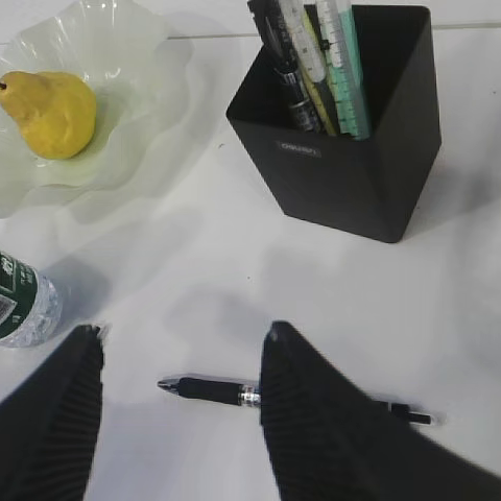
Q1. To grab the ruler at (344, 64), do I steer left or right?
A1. right

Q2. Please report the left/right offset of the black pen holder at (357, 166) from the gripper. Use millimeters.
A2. 82 mm to the right

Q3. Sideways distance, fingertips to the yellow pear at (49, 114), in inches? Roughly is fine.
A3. 4 in to the left

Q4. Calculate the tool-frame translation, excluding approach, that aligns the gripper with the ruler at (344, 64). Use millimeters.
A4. 86 mm to the right, 43 mm up

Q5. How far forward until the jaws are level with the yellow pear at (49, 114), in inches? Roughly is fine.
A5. about 12 in

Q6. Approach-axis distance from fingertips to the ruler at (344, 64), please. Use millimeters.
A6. about 163 mm

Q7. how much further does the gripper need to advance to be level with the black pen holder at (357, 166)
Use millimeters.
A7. about 117 mm

